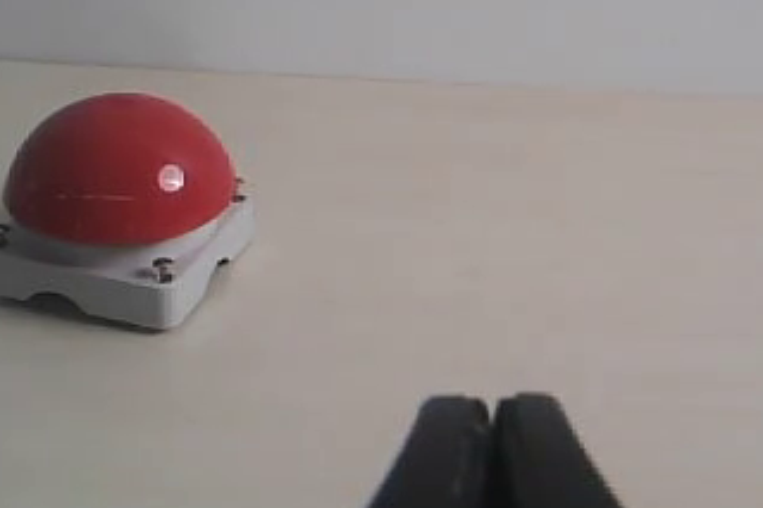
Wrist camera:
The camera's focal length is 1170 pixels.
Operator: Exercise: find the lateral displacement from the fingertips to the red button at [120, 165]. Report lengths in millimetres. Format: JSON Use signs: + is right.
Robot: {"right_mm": -139}
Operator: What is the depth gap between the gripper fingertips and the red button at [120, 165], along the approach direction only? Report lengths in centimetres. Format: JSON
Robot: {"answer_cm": 33}
